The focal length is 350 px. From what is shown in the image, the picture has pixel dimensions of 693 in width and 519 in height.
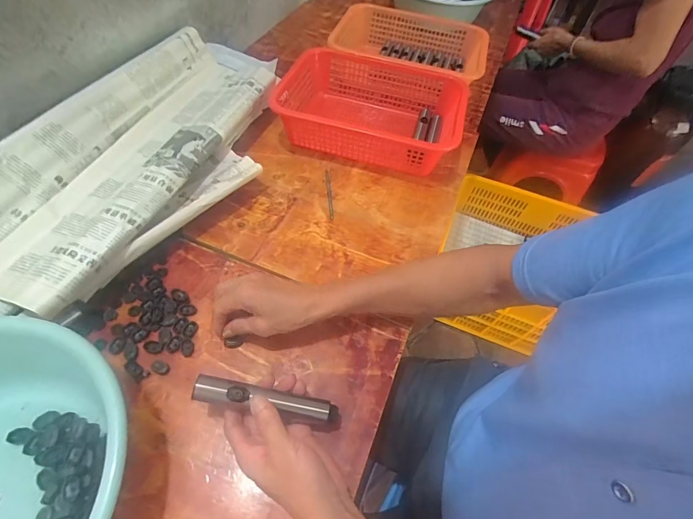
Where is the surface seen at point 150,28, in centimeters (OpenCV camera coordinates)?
(-32.4, -38.1, 57.3)

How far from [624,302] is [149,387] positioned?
18.23 inches

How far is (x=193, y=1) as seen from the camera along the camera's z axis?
2.076 feet

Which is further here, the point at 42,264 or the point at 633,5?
the point at 633,5

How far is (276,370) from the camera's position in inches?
16.82

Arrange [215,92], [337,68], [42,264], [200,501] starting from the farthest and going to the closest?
[337,68] > [215,92] > [42,264] > [200,501]

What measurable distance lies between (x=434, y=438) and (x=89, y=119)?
2.172 ft

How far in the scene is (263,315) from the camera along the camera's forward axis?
395 millimetres

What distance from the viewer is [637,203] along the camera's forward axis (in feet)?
0.918

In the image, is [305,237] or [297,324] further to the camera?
[305,237]

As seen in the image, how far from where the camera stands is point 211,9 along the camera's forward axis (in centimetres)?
67.5

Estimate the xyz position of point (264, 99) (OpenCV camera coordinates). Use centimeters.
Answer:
(-15.1, -29.4, 63.9)

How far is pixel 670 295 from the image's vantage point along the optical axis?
0.690 feet

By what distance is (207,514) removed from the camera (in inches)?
13.27

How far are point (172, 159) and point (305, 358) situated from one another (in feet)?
1.127

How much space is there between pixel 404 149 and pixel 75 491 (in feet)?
1.995

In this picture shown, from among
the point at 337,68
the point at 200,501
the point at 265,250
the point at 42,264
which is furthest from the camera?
the point at 337,68

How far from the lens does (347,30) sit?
801mm

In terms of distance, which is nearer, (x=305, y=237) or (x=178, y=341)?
(x=178, y=341)

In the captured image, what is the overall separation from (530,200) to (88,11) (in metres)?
1.146

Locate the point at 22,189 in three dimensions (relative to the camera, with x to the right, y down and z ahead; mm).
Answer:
(-413, -89, 441)

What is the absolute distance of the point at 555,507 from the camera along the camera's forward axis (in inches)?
9.10

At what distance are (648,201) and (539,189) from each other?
3.012 ft
